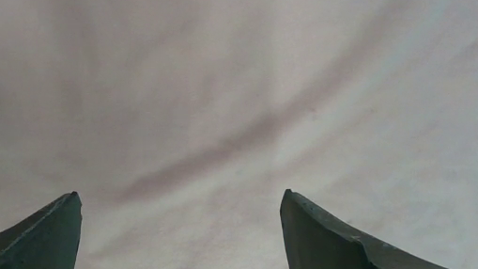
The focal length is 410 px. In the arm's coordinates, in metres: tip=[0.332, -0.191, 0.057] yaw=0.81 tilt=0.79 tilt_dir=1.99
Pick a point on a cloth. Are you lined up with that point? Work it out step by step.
Cloth: at (176, 71)
Where the gripper would land if it went straight down: (146, 177)
Error right in the image ≈ 0.014 m
Error up in the image ≈ 0.049 m
Image right, in the arm's axes = (cos(yaw), sin(yaw)) = (cos(0.81), sin(0.81)) = (0.689, 0.724)
Image up, in the arm's axes = (-sin(yaw), cos(yaw)) = (-0.724, 0.689)
Move = error right × image right + error up × image up = 0.014 × (0.689, 0.724) + 0.049 × (-0.724, 0.689) = (-0.026, 0.044) m
Target = tip + move = (0.332, -0.191) + (-0.026, 0.044) = (0.306, -0.147) m
Distance to move = √((-0.026)² + 0.044²) = 0.051 m
Lined up (within 0.02 m)? 0.051 ≥ 0.02, so no
